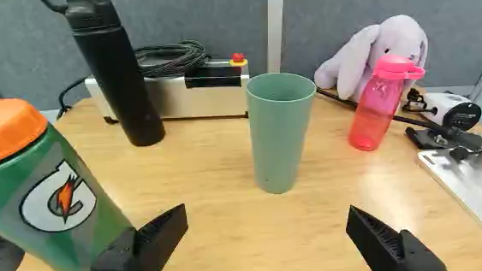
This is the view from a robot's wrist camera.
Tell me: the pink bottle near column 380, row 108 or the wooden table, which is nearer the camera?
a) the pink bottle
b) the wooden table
b
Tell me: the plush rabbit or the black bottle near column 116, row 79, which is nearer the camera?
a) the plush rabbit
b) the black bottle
b
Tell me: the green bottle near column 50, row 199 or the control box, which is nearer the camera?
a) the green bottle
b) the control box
a
